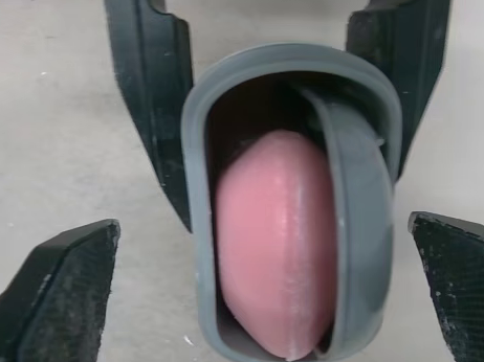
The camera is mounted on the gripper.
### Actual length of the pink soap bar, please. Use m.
0.044 m

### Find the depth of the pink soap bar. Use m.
0.073 m

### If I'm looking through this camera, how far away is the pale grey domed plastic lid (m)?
0.076 m

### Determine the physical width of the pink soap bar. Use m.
0.023 m

